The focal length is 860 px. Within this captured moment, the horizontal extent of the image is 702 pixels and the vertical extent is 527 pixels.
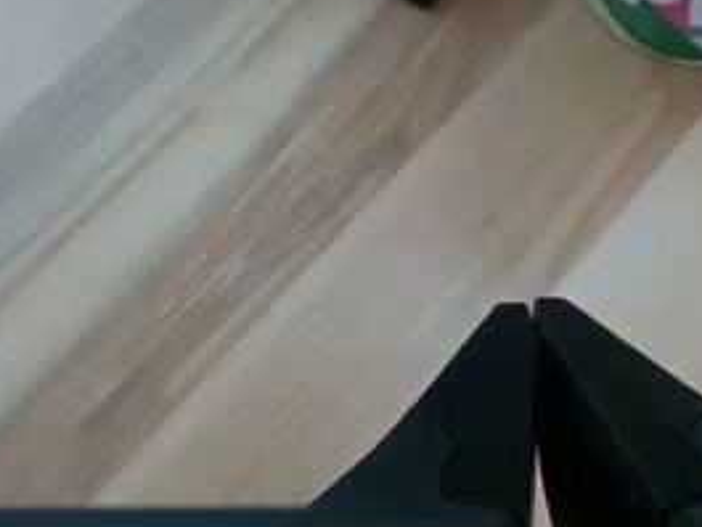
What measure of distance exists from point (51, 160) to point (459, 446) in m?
0.173

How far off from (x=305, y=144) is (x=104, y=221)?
0.050 m

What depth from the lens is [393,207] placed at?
188mm

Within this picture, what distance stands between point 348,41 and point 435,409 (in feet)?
0.477

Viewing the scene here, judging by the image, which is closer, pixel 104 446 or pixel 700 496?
pixel 700 496

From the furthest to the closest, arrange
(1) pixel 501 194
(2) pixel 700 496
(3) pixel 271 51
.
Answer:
1. (3) pixel 271 51
2. (1) pixel 501 194
3. (2) pixel 700 496

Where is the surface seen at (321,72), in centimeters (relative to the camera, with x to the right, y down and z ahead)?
(-0.7, -4.6, 20.4)

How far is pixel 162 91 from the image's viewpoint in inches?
8.44

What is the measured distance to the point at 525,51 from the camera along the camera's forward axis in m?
0.191

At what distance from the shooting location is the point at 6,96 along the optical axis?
22.7cm

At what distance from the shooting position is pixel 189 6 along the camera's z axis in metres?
0.221

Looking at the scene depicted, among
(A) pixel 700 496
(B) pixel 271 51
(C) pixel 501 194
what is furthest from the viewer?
(B) pixel 271 51

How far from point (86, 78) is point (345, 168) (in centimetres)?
7.5

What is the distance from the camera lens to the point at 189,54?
216 mm

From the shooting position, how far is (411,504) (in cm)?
6.0

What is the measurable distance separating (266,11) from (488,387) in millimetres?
158

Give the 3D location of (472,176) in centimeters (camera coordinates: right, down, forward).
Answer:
(2.7, -1.9, 18.5)

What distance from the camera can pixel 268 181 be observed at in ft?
0.651

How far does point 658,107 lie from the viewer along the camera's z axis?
178mm

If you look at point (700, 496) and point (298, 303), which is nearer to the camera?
point (700, 496)

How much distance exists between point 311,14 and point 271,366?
8.7 centimetres

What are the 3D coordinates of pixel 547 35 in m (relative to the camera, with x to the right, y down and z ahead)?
(0.045, -0.053, 0.191)

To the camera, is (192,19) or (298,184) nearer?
(298,184)
